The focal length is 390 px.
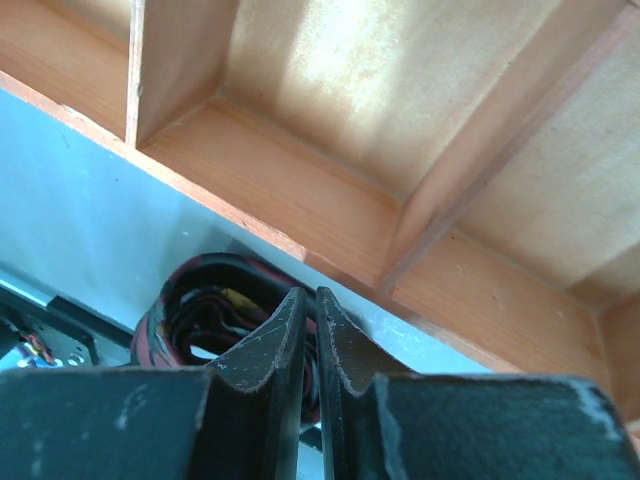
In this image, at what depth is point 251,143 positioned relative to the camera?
0.133 meters

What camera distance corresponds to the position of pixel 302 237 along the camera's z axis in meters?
0.115

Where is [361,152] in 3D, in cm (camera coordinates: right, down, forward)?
(1.5, -3.2, 13.9)

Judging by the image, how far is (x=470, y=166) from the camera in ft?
0.299

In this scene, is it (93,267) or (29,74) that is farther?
(93,267)

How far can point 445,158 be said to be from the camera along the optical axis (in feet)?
0.398

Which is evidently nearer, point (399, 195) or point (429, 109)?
point (429, 109)

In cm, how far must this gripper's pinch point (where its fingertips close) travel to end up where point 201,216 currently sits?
7.9

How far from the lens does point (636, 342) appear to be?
12.6 cm

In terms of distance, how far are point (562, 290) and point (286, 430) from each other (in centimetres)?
12.3

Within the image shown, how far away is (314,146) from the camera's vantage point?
5.65 inches

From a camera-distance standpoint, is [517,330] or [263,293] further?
[263,293]

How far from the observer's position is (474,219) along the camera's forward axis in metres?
0.139

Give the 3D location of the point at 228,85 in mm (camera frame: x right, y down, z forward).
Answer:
(-33, -57, 140)

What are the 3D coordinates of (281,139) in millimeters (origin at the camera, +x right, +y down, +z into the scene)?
(-14, -37, 140)

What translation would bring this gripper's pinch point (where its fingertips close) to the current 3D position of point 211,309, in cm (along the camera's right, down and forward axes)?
(-5.1, 1.4, 5.0)

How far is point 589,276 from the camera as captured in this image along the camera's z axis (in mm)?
138

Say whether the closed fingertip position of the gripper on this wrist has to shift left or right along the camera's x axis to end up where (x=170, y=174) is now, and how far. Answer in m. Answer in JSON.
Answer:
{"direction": "left", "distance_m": 0.040}

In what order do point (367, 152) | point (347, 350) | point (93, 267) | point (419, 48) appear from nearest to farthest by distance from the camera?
point (347, 350)
point (419, 48)
point (367, 152)
point (93, 267)

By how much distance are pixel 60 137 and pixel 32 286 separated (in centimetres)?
19.5

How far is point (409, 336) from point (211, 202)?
0.419 ft

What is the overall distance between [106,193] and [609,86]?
0.724 ft

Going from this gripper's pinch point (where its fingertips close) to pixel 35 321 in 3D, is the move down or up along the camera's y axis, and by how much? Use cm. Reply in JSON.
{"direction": "down", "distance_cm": 4.9}

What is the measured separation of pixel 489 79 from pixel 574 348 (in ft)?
0.302

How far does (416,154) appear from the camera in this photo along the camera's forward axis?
5.20 inches

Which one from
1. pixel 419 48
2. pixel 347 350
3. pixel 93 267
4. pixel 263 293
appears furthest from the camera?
pixel 93 267

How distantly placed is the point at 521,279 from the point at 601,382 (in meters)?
0.040
